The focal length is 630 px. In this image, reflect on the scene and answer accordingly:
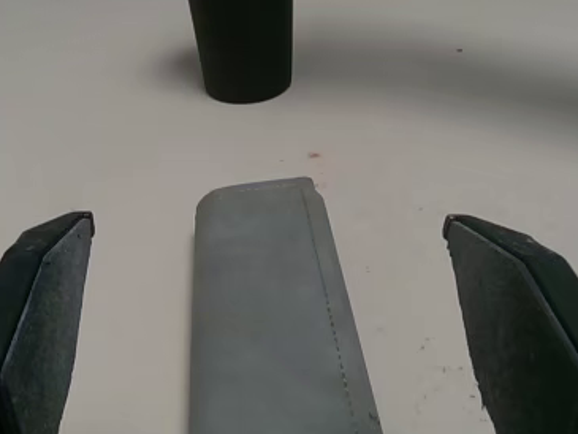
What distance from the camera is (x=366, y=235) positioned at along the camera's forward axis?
0.28 metres

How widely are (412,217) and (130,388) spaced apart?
0.482 ft

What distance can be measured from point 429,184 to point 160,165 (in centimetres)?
14.3

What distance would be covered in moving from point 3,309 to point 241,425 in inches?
4.39

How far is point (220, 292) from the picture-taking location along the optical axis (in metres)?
0.22

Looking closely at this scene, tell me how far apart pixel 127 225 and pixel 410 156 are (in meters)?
0.15

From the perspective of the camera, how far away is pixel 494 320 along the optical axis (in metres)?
0.10

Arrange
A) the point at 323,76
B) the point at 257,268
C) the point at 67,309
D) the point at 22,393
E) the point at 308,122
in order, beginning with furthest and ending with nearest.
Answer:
the point at 323,76 → the point at 308,122 → the point at 257,268 → the point at 67,309 → the point at 22,393

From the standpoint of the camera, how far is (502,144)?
0.34 m

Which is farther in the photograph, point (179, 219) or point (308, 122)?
point (308, 122)

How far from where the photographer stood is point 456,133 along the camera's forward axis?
350 millimetres

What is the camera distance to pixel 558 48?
1.400 feet

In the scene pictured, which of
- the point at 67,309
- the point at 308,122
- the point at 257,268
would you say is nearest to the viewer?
the point at 67,309

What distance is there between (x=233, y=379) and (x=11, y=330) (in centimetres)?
12.0

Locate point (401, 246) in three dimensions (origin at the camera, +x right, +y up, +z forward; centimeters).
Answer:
(4.7, -1.2, 27.8)

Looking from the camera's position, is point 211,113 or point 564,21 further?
point 564,21

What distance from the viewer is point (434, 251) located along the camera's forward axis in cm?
27.5

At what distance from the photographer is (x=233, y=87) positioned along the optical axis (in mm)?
387

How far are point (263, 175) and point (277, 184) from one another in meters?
0.06

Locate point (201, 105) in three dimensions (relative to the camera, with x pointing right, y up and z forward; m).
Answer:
(-0.057, 0.072, 0.396)

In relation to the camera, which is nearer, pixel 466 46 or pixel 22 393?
pixel 22 393

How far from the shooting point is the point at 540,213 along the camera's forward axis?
291 mm

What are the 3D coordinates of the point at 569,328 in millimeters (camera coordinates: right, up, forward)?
(36, -14, 86)
